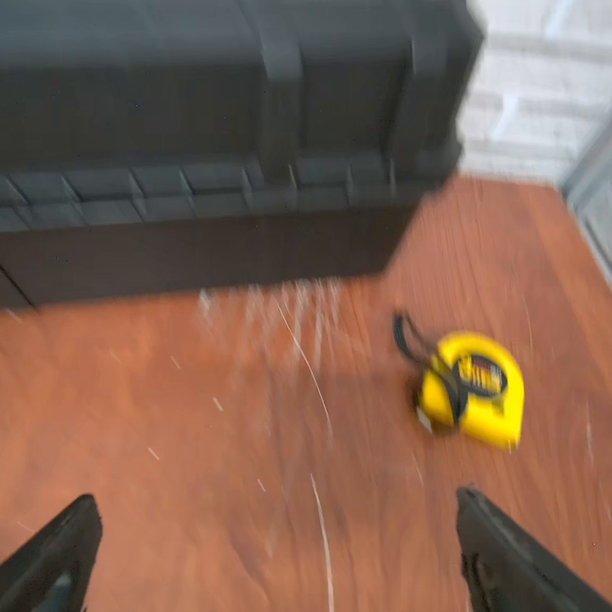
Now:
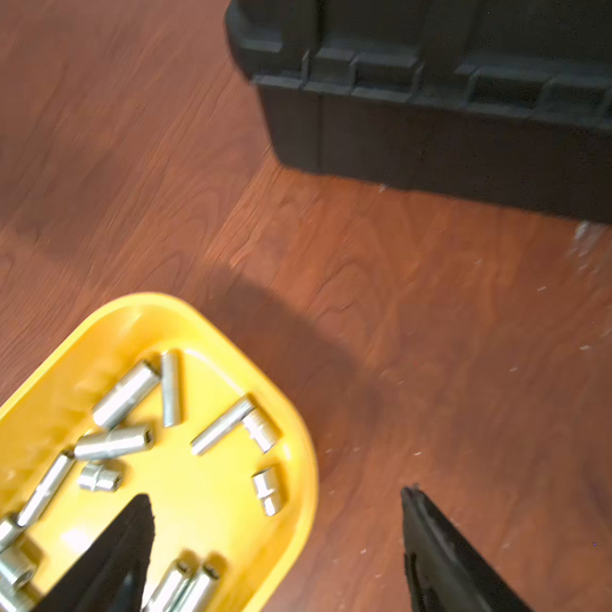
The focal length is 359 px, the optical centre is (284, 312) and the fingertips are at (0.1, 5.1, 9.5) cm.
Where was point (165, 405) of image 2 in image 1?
out of view
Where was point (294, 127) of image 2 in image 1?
out of view
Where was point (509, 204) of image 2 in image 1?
[133, 293]
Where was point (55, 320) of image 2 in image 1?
out of view
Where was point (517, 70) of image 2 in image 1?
out of view
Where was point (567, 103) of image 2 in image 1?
[43, 204]
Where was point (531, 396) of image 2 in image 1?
[173, 477]
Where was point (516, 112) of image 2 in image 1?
[10, 219]
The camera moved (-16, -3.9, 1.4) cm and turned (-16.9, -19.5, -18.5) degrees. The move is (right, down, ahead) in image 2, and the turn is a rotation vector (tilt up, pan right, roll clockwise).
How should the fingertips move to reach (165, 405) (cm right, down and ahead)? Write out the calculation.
Match in image 1: out of view, so can't triangulate
Depth ≈ 24.5 cm
Right of the camera ≈ -8.2 cm
Down from the camera ≈ 5.9 cm
From the fingertips = (right, down, depth) - fingertips = (-8.2, 5.9, 24.5) - (0.1, 5.1, 9.5) = (-8.3, 0.8, 15.0) cm
Would the fingertips close on that exact spot? no
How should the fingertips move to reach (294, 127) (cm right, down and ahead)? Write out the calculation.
Match in image 1: out of view, so can't triangulate
Depth ≈ 24.6 cm
Right of the camera ≈ 0.6 cm
Down from the camera ≈ -11.8 cm
From the fingertips = (right, down, depth) - fingertips = (0.6, -11.8, 24.6) - (0.1, 5.1, 9.5) = (0.5, -16.9, 15.1) cm
Would the fingertips close on that exact spot? no
